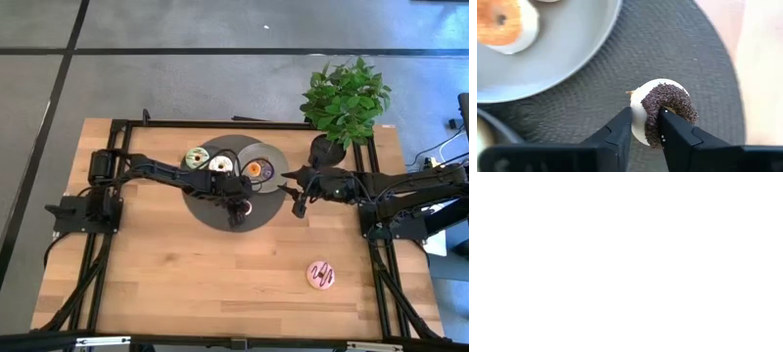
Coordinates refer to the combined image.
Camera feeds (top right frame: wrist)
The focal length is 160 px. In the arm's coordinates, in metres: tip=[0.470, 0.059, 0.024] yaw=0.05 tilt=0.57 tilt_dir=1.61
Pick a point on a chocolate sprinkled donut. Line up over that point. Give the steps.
Chocolate sprinkled donut: pixel (652, 103)
Going straight down, the gripper lands at: (645, 114)
Gap right in the picture ≈ 0.002 m
Gap up in the picture ≈ 0.006 m
Picture right, in the arm's axes = (cos(yaw), sin(yaw)) = (cos(0.05), sin(0.05)) = (0.999, 0.050)
Picture up, in the arm's axes = (-sin(yaw), cos(yaw)) = (-0.050, 0.999)
Move = gap right × picture right + gap up × picture up = 0.002 × (0.999, 0.050) + 0.006 × (-0.050, 0.999) = (0.002, 0.006) m
New position = tip + move = (0.470, 0.059) + (0.002, 0.006) = (0.472, 0.065) m
Length of the move = √(0.002² + 0.006²) = 0.006 m
Already lined up (within 0.02 m)? 0.006 < 0.02, so yes
